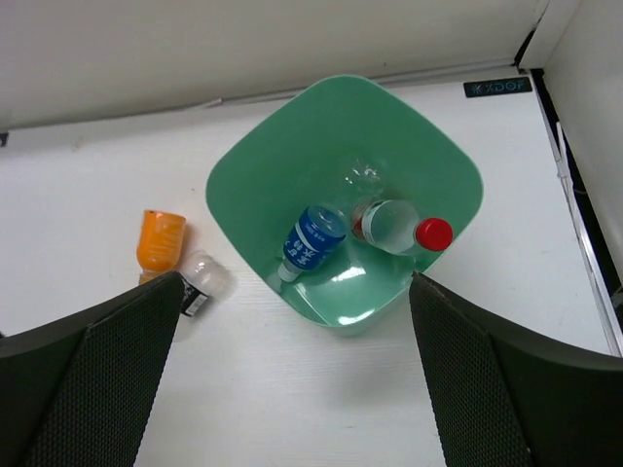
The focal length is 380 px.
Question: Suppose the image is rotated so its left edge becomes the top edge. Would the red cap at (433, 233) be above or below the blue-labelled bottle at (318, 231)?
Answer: below

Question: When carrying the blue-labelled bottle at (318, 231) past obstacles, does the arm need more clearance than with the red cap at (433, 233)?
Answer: yes

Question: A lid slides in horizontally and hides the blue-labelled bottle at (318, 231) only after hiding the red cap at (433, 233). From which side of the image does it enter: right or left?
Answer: right

